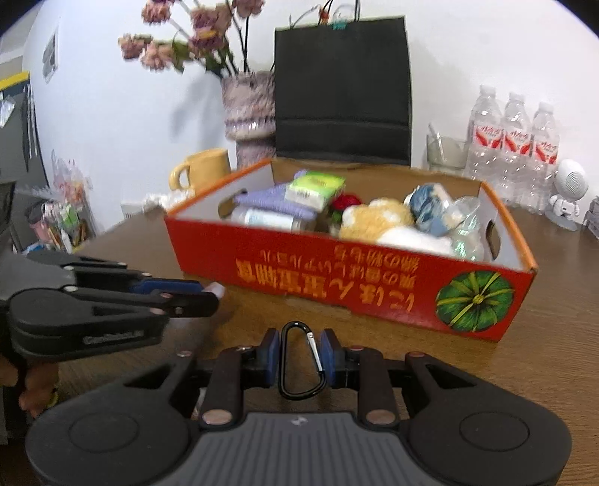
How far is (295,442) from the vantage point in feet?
0.159

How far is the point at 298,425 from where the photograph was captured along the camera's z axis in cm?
5.4

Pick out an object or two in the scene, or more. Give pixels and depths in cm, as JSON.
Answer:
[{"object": "black bag", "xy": [341, 90], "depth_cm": 40.3}, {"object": "black carabiner", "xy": [301, 368], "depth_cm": 18.1}, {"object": "box", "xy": [374, 288], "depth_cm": 19.8}]

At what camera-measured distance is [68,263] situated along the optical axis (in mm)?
144

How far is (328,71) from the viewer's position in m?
0.393

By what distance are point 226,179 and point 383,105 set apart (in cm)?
28.0

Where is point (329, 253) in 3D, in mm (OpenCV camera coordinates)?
(20, -11, 195)

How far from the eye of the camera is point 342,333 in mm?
207

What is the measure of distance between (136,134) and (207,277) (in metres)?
0.925

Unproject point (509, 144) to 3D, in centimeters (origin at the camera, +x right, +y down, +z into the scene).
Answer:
(37.3, -22.3, 35.5)

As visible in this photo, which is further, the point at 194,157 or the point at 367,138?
the point at 194,157

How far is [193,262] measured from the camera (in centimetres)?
27.1

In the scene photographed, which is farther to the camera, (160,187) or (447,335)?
(160,187)

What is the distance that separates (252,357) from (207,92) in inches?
30.91

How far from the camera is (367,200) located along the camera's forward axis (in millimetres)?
388

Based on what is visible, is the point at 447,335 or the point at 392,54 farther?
the point at 392,54

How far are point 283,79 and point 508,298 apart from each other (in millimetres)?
495

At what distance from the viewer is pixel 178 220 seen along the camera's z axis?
9.53 inches
